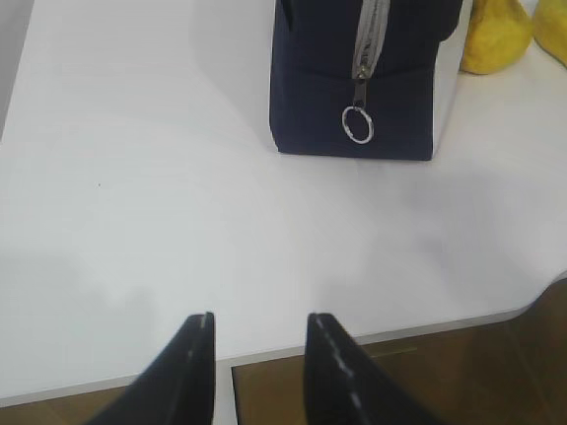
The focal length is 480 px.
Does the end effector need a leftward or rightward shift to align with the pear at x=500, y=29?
right
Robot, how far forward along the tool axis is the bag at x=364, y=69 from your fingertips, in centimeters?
27.0
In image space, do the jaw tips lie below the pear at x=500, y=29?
yes
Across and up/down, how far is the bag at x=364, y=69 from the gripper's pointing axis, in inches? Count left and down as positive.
-3.0, -2.0
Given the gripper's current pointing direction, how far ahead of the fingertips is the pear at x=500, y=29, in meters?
0.374
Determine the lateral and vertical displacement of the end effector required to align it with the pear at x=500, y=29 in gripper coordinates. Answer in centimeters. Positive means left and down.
-21.8, -7.9
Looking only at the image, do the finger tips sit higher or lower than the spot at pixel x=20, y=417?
higher
